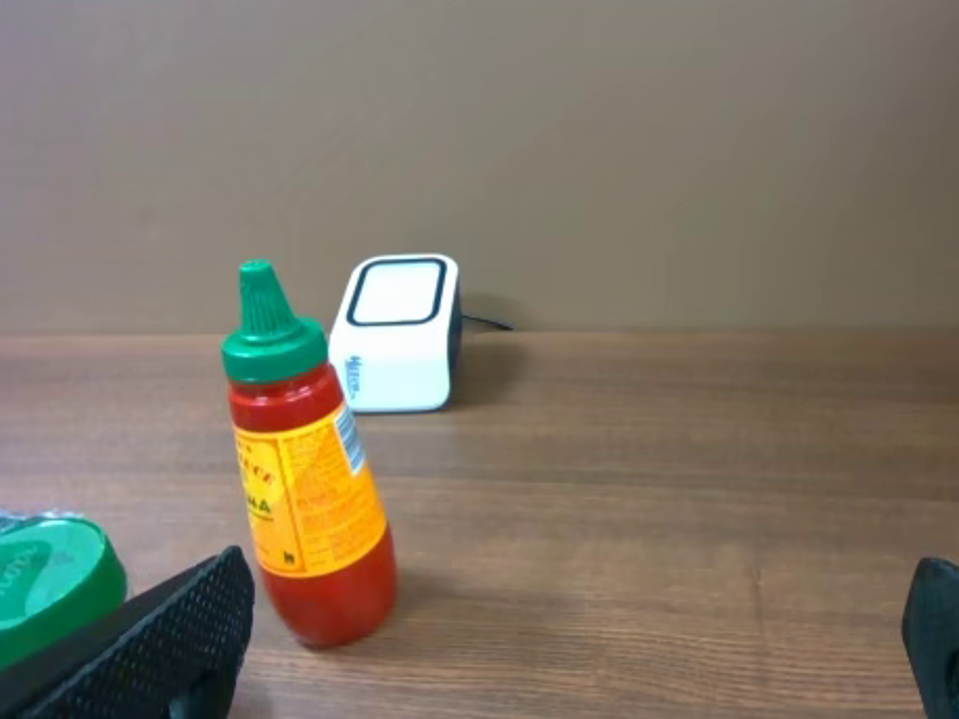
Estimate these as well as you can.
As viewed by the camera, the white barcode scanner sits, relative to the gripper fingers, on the left.
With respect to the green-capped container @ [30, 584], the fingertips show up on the right side of the frame.
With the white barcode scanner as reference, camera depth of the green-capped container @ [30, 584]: closer.
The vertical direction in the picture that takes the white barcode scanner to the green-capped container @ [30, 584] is down.
